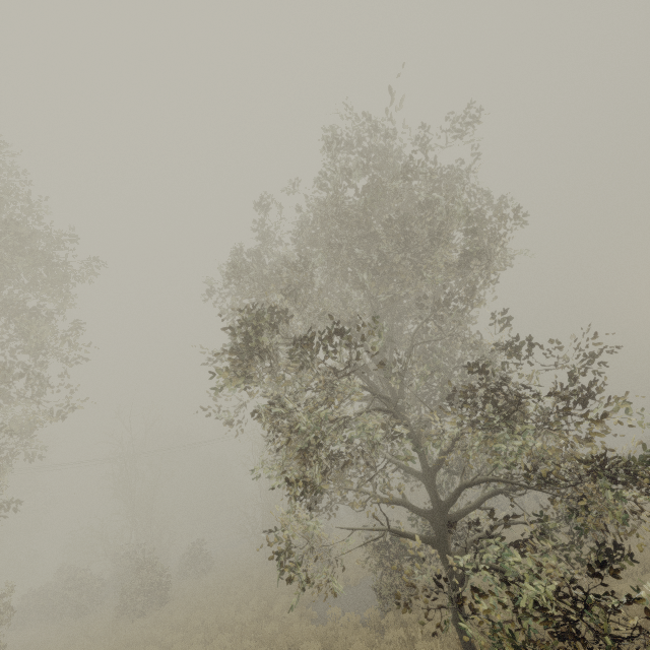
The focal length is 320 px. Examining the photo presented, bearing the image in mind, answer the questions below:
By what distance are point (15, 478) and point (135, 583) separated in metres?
32.1

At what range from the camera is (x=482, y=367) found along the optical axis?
21.3 feet

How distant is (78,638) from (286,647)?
14.3 metres

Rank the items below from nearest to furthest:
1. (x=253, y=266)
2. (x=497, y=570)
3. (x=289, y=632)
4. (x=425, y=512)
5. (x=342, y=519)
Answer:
(x=497, y=570) → (x=425, y=512) → (x=253, y=266) → (x=289, y=632) → (x=342, y=519)

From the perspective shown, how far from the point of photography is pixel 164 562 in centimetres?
3123

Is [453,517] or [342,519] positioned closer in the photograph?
[453,517]

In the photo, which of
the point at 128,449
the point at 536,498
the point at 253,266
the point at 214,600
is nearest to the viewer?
the point at 253,266

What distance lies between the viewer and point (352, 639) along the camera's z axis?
1108cm

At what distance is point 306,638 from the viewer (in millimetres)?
11586

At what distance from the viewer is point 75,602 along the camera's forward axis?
21219 millimetres

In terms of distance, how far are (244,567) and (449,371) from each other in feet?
79.4

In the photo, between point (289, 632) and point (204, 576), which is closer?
point (289, 632)

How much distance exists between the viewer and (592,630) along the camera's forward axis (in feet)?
16.3

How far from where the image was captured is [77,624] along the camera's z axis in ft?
64.5

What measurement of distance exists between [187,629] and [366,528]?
13951 mm

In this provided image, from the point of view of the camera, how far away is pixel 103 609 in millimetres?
21422

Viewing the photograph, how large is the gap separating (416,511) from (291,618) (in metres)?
9.21

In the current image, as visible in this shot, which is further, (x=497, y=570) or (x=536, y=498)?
(x=536, y=498)

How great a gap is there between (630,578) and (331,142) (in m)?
17.0

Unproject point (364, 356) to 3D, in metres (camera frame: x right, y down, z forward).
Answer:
(1.96, 1.60, 16.27)
